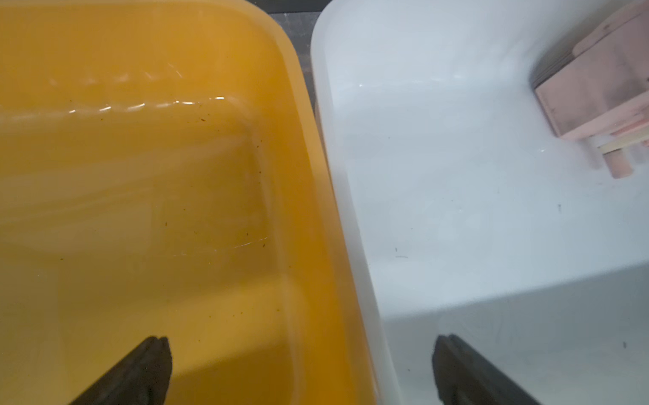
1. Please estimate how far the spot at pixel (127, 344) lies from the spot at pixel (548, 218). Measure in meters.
0.299m
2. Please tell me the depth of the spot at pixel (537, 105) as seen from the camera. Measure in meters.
0.262m
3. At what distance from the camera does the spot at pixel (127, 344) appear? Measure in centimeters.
15.6cm
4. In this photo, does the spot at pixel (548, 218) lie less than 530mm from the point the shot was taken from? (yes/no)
Yes
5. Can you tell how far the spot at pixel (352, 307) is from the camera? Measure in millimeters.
119mm
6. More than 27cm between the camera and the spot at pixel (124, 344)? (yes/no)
No
